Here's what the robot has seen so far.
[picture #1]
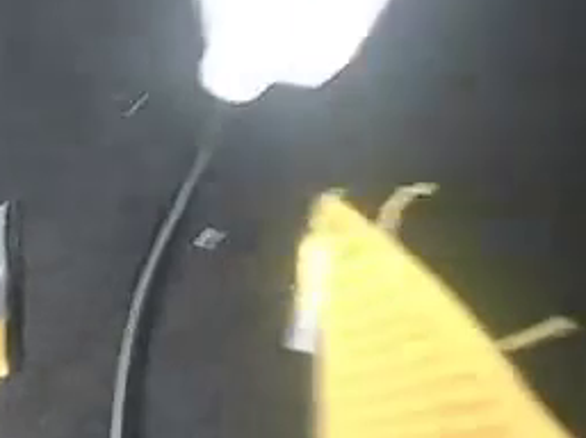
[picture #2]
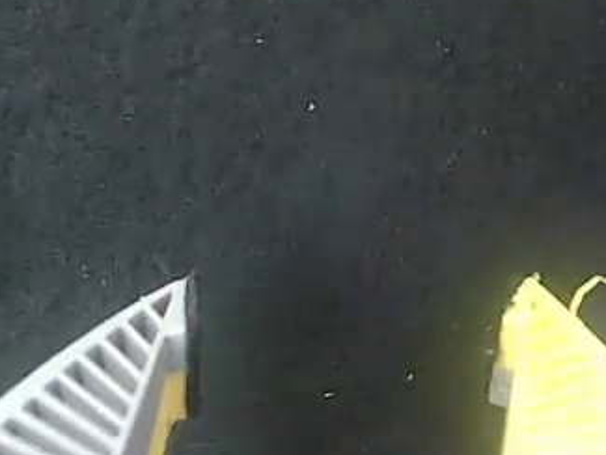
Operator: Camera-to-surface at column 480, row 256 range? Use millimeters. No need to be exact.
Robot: It's about 175 mm away.
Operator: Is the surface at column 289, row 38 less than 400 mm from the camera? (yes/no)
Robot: Yes.
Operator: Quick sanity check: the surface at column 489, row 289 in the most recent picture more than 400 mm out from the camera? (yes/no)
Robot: No.
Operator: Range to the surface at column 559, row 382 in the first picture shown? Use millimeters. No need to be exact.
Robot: Maybe 207 mm.
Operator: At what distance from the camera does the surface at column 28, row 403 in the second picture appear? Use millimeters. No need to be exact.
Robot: Around 100 mm.
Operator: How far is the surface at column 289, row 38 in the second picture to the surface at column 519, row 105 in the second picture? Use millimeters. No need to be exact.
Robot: About 51 mm.
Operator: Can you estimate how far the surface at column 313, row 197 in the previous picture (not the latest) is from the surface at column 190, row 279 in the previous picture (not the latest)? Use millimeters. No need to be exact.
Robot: They're about 26 mm apart.
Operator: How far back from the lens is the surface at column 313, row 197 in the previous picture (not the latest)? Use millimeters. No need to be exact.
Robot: Around 181 mm.
